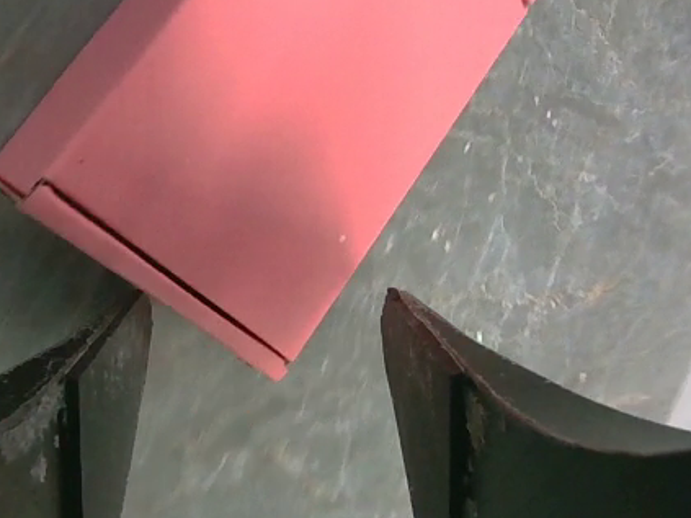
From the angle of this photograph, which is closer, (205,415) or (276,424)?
(205,415)

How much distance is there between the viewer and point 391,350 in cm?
14.4

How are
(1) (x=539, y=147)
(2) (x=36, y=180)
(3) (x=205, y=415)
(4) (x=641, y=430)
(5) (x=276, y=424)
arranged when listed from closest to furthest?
1. (4) (x=641, y=430)
2. (2) (x=36, y=180)
3. (3) (x=205, y=415)
4. (5) (x=276, y=424)
5. (1) (x=539, y=147)

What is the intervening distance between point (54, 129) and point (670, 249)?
0.417 metres

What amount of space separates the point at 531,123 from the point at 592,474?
0.217 meters

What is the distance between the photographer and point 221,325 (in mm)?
134

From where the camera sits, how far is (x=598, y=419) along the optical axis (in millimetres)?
81

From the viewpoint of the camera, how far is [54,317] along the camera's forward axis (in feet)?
0.441

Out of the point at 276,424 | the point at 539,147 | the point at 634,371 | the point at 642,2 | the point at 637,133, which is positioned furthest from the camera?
the point at 634,371

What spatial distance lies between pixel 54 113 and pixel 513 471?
9.5 cm

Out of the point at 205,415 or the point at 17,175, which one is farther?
the point at 205,415

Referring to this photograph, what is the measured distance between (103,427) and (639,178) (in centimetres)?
32.6

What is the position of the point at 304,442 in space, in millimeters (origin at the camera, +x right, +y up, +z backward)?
(-14, -60, -214)

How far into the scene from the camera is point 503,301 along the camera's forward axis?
0.937ft

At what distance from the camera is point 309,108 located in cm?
13.2

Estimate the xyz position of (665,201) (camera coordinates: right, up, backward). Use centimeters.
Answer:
(18.8, 3.4, -39.8)

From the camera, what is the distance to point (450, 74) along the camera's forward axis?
164mm

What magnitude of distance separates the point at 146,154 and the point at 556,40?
194 mm

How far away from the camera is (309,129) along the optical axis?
134 mm

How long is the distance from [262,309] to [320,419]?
0.288 feet

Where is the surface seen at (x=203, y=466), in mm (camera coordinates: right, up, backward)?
(-41, -60, -183)

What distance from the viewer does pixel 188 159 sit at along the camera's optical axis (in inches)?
4.56

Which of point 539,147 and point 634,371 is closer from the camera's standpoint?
point 539,147
